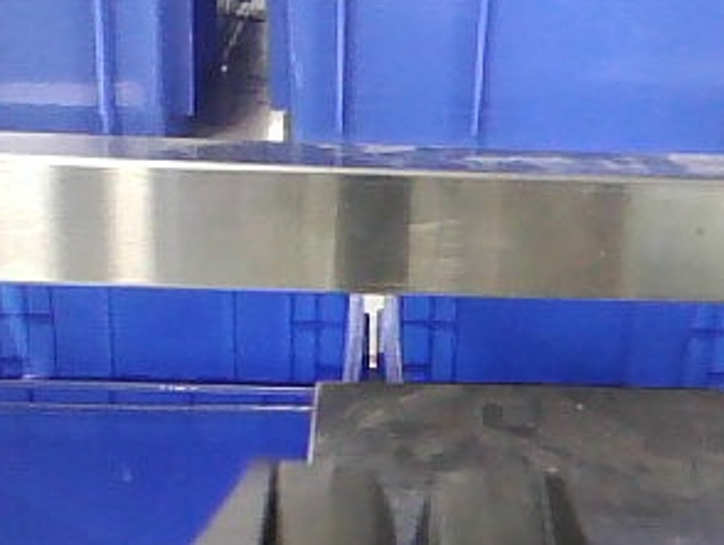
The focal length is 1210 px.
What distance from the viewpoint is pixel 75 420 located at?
3.315 ft

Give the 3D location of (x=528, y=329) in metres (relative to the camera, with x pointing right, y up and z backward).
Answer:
(0.179, -0.062, -1.307)

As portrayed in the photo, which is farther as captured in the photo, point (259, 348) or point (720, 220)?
point (259, 348)

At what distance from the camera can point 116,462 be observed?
40.35 inches

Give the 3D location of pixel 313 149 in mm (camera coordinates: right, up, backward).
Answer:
(-22, 56, -553)

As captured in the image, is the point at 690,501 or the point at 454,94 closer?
the point at 690,501

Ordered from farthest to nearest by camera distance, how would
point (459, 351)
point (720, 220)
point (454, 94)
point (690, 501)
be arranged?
point (459, 351) > point (454, 94) > point (720, 220) > point (690, 501)

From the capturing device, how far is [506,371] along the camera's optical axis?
4.337 ft

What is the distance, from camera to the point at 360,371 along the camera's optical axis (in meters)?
1.266

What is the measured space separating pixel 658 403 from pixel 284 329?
842 millimetres

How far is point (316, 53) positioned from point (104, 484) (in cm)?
57.8

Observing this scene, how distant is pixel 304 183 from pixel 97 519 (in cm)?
61.1

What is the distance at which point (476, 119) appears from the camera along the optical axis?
0.578 metres

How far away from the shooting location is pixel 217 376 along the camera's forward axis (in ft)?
4.526

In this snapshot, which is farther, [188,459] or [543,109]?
[188,459]

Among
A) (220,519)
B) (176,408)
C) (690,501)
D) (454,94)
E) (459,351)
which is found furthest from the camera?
(459,351)

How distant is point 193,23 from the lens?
583mm

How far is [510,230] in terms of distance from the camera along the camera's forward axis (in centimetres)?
53.2

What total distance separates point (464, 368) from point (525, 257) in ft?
2.609

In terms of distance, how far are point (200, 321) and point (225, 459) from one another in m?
0.359

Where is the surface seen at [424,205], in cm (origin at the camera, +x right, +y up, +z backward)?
(2.7, 2.9, -52.8)

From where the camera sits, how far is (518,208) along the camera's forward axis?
1.734ft

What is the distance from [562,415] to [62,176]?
24.4 cm
